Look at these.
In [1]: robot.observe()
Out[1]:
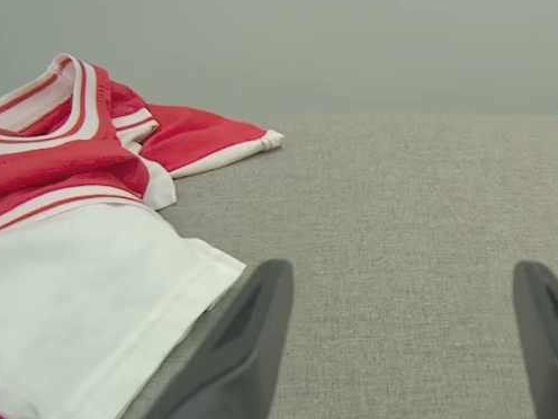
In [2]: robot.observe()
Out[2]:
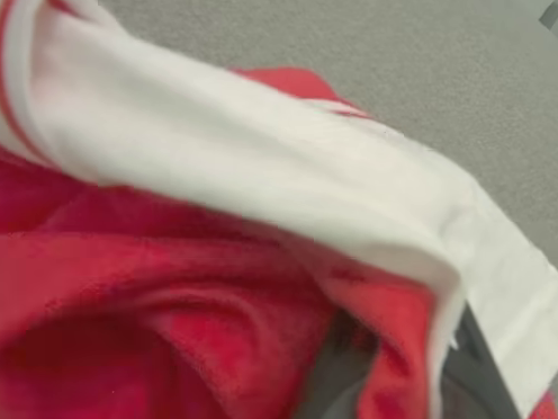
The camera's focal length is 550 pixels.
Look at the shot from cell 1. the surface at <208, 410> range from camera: 7.8 centimeters.
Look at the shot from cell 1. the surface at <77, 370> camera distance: 21.5 centimeters.
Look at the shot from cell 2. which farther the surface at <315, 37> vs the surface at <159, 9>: The surface at <315, 37>.
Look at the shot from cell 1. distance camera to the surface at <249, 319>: 9.3 centimeters.
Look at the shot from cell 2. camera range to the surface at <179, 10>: 26.5 centimeters.
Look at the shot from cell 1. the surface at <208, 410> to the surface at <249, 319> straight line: 1.9 centimeters.
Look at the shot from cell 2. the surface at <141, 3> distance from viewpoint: 25.4 centimeters.
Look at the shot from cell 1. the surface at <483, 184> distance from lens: 33.1 centimeters.
